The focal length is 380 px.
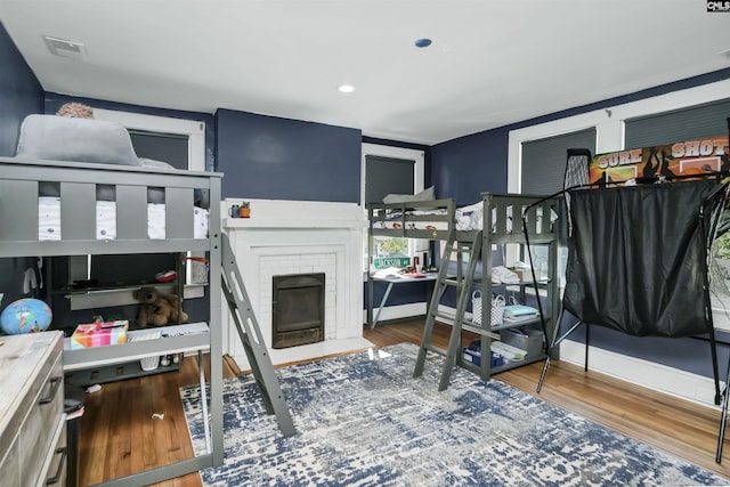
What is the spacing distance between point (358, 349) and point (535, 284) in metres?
1.75

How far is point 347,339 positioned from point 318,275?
2.45ft

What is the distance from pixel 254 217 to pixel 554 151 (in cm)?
296

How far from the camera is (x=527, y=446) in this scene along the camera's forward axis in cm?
215

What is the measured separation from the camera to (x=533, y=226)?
11.0 ft

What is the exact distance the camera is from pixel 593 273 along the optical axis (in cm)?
278

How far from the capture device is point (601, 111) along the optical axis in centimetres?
328

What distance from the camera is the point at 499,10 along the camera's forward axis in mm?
1944

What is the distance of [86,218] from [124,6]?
3.70 feet

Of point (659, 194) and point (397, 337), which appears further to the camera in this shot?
point (397, 337)

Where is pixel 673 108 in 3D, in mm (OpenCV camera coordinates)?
(2303, -1005, 2861)

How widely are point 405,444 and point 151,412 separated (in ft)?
5.58

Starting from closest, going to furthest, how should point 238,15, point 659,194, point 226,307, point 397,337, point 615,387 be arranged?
point 238,15, point 659,194, point 615,387, point 226,307, point 397,337

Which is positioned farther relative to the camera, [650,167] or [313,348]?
[313,348]

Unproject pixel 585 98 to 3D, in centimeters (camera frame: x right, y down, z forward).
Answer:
(187, -123, 325)

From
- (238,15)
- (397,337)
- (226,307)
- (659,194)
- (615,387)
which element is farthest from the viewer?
(397,337)

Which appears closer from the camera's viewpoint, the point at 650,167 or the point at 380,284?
the point at 650,167

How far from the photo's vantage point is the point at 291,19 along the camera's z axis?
2053mm

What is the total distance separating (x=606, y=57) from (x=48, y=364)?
3.34m

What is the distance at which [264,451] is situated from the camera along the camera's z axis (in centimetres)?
209

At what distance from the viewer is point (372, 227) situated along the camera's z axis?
4641 millimetres

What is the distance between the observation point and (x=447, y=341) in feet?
13.5

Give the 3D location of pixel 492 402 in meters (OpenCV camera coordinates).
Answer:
(0.89, 1.11, 2.68)
